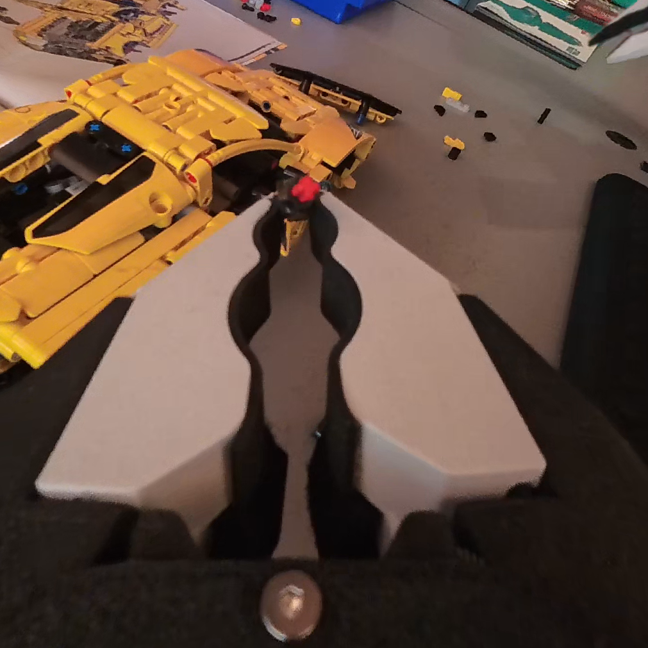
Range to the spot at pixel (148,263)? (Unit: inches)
7.0
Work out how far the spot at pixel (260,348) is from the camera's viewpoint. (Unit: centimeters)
23.2
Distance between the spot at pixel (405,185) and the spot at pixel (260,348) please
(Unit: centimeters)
18.2
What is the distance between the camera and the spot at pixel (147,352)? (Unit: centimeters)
8.4
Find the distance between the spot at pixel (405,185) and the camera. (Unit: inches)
13.8
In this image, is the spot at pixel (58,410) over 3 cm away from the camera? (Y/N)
Y
